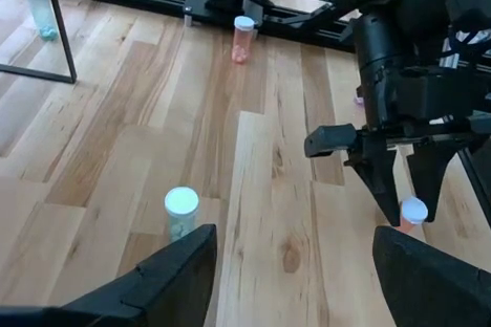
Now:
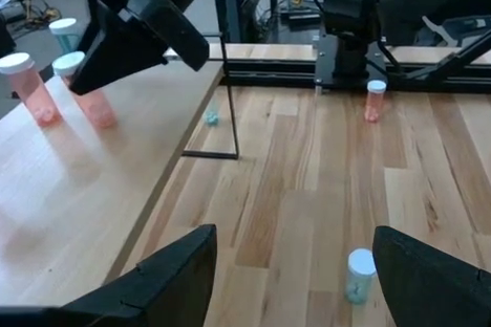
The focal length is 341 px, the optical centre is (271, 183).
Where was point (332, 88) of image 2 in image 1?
[203, 21]
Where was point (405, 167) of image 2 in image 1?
[262, 112]
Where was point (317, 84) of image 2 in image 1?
[186, 13]
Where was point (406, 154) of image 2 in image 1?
[266, 100]
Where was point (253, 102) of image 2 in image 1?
[108, 21]
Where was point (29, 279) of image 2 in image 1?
out of view
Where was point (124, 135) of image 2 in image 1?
out of view
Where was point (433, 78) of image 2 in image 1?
[306, 27]
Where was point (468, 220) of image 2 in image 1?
[310, 169]
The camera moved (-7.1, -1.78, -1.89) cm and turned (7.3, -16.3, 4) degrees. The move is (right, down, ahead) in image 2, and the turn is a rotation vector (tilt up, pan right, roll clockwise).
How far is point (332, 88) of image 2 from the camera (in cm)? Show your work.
Same point in image 1: (203, 21)
Lens distortion: small
Without the rotation = (203, 21) rotated by (-7.3, 16.3, -4) degrees = (293, 76)
Parallax in x = 293 − 332 = -39 px
Pixels from centre = 293 − 271 = 22 px
Depth = (focal length × move right − pixels from centre × move ahead) ÷ parallax = (341 × (-7.1) − 22 × (-1.89)) ÷ (-39) = (-2421.1 − (-41.58)) ÷ (-39) = -2379.52 ÷ (-39) = 61.0 cm
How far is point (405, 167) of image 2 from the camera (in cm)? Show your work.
Same point in image 1: (262, 112)
Lens distortion: small
Without the rotation = (262, 112) rotated by (-7.3, 16.3, -4) degrees = (357, 152)
Parallax in x = 357 − 405 = -48 px
Pixels from centre = 357 − 271 = 86 px
Depth = (focal length × move right − pixels from centre × move ahead) ÷ parallax = (341 × (-7.1) − 86 × (-1.89)) ÷ (-48) = (-2421.1 − (-162.54)) ÷ (-48) = -2258.56 ÷ (-48) = 47.1 cm
